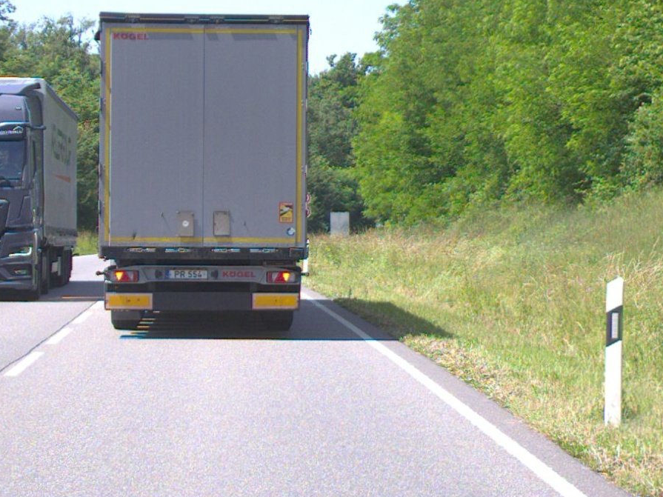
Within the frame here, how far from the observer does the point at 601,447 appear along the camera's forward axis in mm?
16451

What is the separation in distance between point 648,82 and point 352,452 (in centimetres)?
4274

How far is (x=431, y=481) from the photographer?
14.6m

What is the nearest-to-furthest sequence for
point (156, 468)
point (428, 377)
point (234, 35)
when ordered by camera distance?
point (156, 468), point (428, 377), point (234, 35)

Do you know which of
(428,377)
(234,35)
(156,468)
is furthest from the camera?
(234,35)

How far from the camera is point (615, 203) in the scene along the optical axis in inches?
2234

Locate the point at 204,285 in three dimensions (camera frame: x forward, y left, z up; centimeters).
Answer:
(3151, 159, -45)

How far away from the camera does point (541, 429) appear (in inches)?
717

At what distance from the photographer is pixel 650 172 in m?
56.8

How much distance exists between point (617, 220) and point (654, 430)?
37243 mm

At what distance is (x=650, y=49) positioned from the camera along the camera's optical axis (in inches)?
2289

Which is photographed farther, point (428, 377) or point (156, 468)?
point (428, 377)

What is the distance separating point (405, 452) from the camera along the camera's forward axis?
16675 mm

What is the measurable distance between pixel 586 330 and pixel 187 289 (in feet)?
16.2

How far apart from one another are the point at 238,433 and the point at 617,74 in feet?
137

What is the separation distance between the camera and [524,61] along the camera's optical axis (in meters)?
75.2

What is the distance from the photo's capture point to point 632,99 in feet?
192

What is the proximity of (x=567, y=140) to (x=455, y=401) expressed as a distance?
42404mm

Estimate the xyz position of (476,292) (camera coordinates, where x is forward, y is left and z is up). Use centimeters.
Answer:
(4287, -245, -73)

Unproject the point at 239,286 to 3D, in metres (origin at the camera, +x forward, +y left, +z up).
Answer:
(33.31, 1.21, -0.49)

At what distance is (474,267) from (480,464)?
33.0 metres
